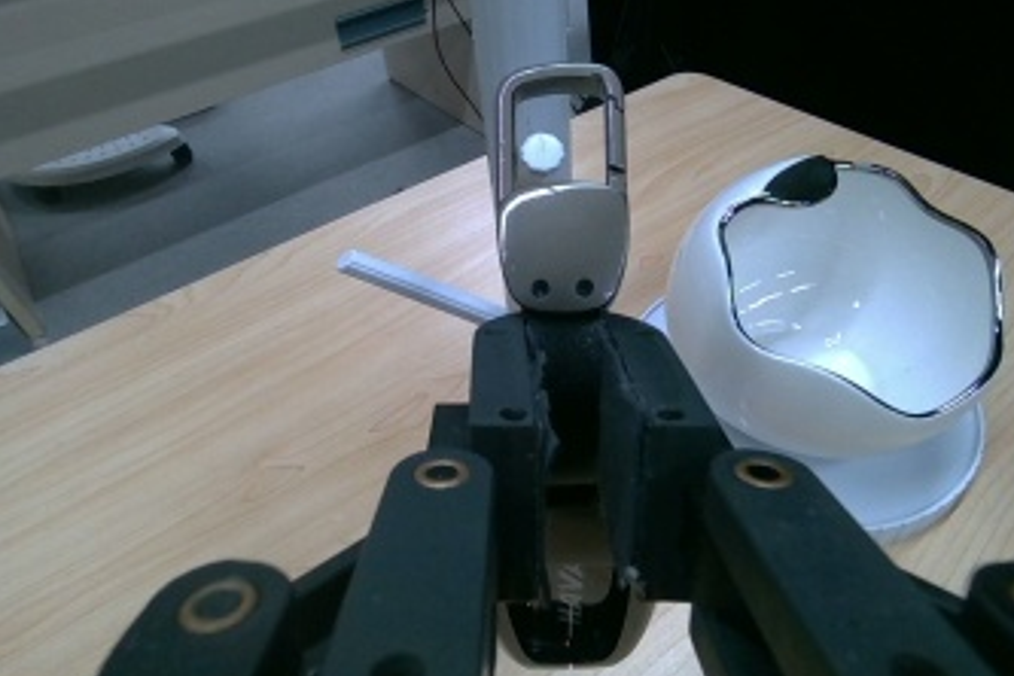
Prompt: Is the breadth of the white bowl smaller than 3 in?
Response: No.

